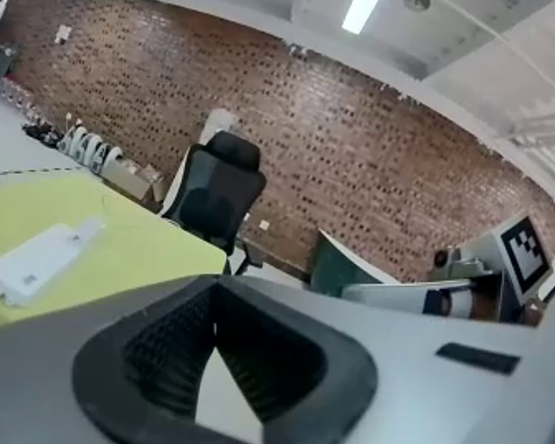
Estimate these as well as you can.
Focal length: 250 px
is the surface at x=56, y=37 behind the surface at x=0, y=5 depth-wise
(Y/N) Answer: Y
is the surface at x=372, y=28 behind the surface at x=392, y=243 depth-wise
(Y/N) Answer: N
is the surface at x=425, y=151 behind the surface at x=123, y=174 depth-wise
(Y/N) Answer: Y
How far back from the lens is the surface at x=99, y=4? Spell it out. Answer: two hundred nine centimetres
